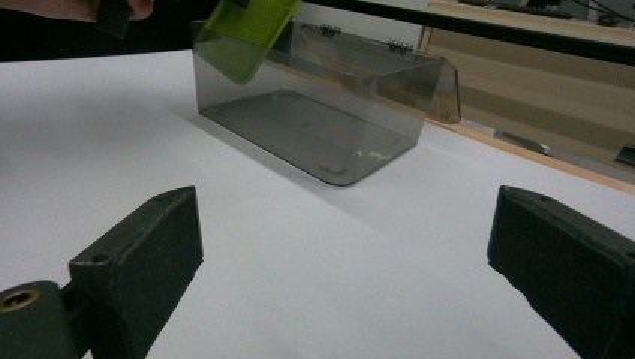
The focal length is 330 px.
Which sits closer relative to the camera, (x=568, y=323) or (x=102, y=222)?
(x=568, y=323)

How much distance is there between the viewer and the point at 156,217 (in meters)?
0.072

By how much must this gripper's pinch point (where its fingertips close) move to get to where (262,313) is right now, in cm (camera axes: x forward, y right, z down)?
(6.1, -3.8, 6.5)

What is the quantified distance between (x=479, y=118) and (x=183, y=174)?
1421 mm

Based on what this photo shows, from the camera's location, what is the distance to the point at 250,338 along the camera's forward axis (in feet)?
0.526

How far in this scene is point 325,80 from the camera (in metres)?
0.245

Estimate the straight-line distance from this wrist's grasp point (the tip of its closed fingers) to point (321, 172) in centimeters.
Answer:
17.2

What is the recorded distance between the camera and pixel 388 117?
0.283m

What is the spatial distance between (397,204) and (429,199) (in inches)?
1.29

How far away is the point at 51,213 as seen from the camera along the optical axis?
0.218 m

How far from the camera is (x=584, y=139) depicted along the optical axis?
1.201 metres

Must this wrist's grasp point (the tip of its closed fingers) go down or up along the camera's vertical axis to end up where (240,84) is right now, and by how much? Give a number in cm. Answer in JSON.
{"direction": "up", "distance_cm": 9.8}

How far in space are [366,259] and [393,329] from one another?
51 millimetres

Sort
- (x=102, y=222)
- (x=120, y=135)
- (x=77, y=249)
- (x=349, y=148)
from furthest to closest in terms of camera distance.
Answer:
(x=120, y=135), (x=349, y=148), (x=102, y=222), (x=77, y=249)

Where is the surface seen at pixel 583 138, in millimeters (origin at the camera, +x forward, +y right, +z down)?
(1204, 993, -152)

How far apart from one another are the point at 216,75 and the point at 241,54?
0.052 m

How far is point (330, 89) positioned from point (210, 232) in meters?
0.135

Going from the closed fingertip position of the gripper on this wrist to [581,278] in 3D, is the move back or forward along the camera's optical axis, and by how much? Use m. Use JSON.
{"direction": "back", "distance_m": 0.045}

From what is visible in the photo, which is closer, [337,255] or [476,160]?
[337,255]

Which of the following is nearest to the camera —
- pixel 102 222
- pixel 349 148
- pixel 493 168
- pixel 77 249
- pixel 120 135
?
pixel 77 249

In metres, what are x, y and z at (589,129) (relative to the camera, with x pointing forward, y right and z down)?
(1.181, 0.996, -0.182)

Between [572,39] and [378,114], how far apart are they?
932mm

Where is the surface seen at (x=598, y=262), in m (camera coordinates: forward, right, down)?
(0.064, 0.056, 0.017)

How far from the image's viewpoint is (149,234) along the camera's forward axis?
0.218 ft

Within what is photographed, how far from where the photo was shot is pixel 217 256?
0.203 meters

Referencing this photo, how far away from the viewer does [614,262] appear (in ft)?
0.200

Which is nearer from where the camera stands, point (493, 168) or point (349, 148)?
point (349, 148)
